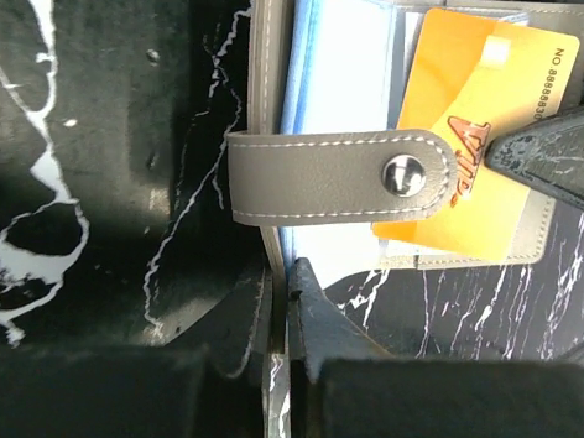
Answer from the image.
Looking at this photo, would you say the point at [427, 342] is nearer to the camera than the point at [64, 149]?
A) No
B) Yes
A
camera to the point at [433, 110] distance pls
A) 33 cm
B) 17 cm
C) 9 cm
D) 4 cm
B
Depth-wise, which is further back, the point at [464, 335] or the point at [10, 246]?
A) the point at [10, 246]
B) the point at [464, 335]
B
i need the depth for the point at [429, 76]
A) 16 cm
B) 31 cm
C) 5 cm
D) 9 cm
A
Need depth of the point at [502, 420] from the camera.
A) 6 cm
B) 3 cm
B
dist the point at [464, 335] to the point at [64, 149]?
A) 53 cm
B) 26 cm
B
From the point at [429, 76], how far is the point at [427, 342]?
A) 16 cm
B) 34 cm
A
